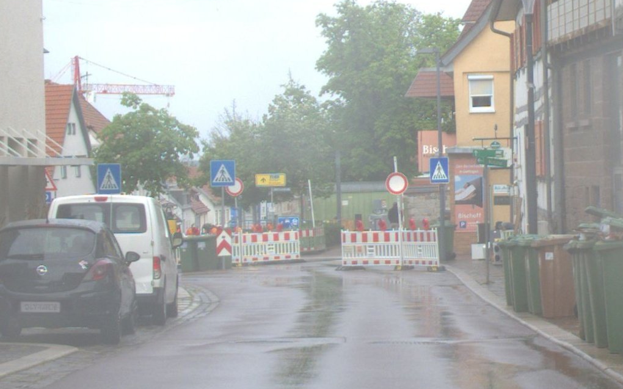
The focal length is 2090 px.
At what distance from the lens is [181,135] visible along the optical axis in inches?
2546

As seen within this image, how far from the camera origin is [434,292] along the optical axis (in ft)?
180

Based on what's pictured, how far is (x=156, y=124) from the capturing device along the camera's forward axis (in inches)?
2549

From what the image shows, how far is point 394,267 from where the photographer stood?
5615 centimetres

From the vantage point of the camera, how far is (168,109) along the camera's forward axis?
215ft

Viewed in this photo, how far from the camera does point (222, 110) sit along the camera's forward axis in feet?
202
